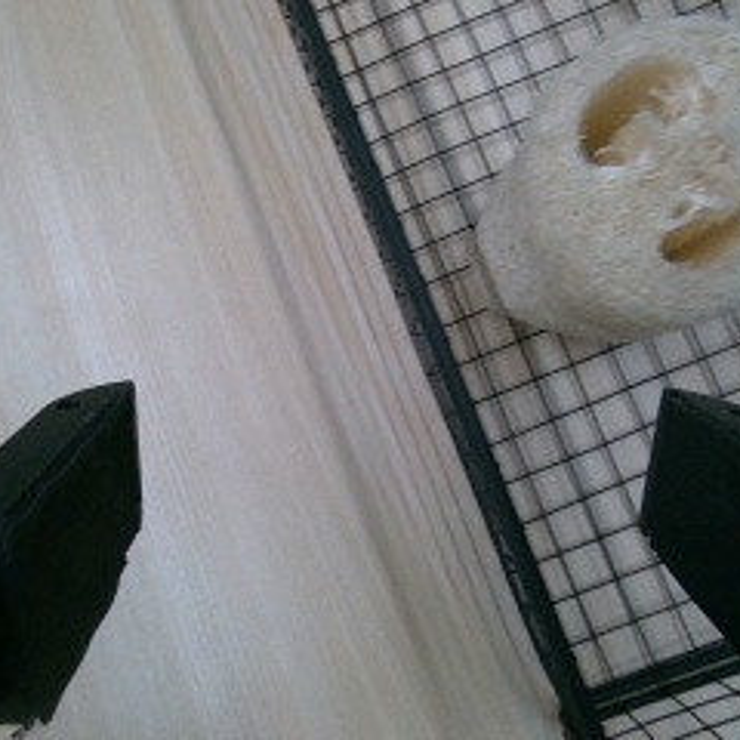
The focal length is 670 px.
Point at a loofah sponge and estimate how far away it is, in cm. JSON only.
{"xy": [664, 174], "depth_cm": 13.4}
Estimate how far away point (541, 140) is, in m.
0.14
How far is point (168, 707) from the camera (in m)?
0.21
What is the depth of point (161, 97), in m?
0.23
